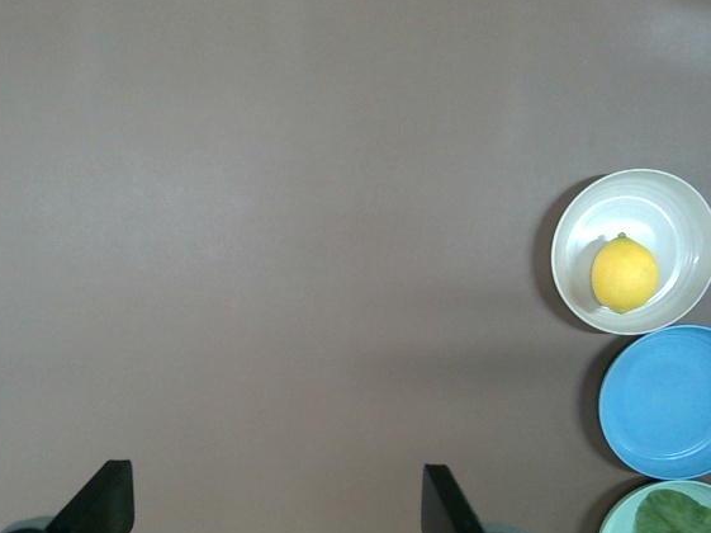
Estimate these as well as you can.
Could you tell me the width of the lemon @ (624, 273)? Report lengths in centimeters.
8 centimeters, roughly.
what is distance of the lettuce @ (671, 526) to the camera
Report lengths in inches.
Approximately 25 inches.
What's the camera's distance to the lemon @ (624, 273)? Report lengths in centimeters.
I'd estimate 55 centimeters.
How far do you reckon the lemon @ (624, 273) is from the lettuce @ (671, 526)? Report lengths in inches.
roughly 14 inches
